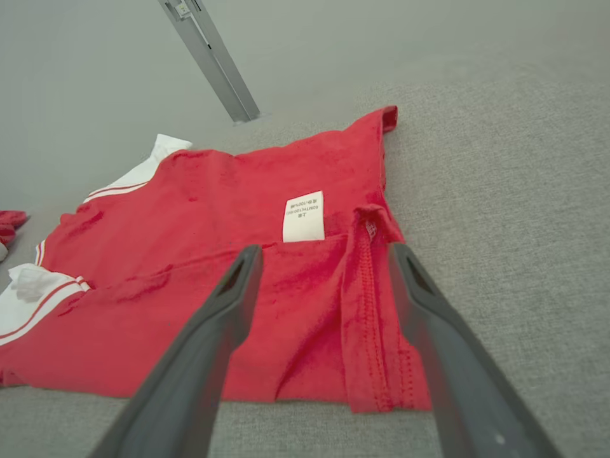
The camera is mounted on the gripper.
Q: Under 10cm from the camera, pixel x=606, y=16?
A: No
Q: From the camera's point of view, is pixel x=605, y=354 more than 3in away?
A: Yes
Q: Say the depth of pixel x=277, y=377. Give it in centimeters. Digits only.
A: 15.8
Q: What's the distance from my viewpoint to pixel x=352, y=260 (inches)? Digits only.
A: 6.9
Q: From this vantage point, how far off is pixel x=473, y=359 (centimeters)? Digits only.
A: 6.6
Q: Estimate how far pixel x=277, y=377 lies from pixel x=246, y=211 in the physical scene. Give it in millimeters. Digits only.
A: 133
